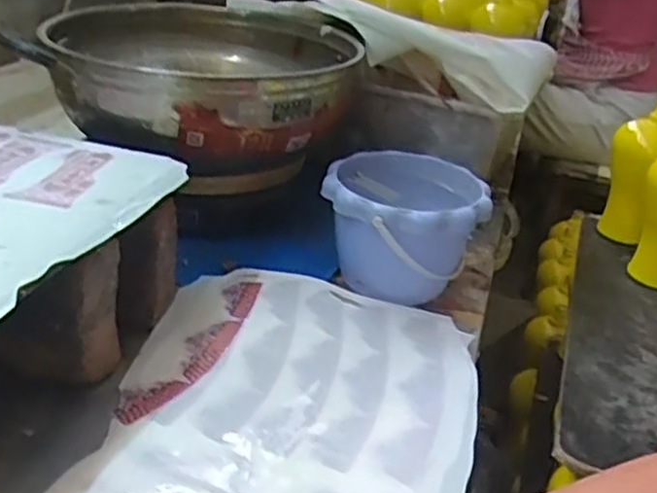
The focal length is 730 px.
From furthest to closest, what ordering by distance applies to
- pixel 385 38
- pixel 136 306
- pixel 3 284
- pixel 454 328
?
pixel 385 38 > pixel 454 328 > pixel 136 306 > pixel 3 284

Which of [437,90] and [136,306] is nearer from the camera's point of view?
[136,306]

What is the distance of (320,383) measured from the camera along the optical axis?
1.955 feet

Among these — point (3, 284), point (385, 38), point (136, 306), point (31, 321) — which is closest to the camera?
point (3, 284)

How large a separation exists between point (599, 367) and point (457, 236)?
26.3 cm

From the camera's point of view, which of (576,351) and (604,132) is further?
(604,132)

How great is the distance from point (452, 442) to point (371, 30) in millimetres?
509

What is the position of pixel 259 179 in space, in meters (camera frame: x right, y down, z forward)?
(-0.073, -0.071, 0.767)

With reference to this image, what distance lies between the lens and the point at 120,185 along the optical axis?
22.47 inches

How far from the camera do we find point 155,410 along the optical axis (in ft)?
1.793

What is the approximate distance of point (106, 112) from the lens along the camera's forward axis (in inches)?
26.62

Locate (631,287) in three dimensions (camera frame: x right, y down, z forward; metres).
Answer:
(0.419, 0.057, 1.016)

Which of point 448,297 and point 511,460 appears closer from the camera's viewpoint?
point 448,297

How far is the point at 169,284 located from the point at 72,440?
16.4 cm

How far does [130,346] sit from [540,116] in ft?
7.018

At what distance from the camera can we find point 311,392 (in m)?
0.585

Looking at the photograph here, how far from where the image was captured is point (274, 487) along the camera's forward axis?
49.0 centimetres

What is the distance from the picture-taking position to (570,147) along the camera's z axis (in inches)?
99.87

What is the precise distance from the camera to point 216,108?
677 millimetres

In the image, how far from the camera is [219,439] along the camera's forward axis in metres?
0.519

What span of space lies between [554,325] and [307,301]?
98.4cm

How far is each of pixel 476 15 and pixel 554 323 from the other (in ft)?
2.456

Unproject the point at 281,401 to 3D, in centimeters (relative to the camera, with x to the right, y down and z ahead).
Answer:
(-3.7, 12.2, 57.5)
